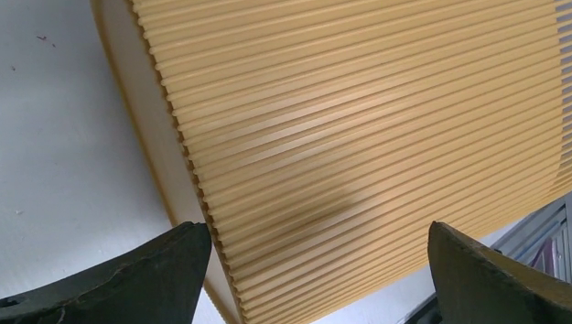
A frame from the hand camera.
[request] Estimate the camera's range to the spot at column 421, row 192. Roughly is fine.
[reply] approx. 18 centimetres
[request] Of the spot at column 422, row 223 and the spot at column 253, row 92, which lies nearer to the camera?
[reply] the spot at column 253, row 92
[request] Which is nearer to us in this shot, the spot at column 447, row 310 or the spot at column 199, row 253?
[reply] the spot at column 447, row 310
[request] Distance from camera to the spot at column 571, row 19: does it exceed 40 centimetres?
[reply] no
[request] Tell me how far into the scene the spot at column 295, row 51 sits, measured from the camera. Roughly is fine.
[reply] approx. 15 centimetres
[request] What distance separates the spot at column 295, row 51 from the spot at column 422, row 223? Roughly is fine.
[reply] approx. 10 centimetres
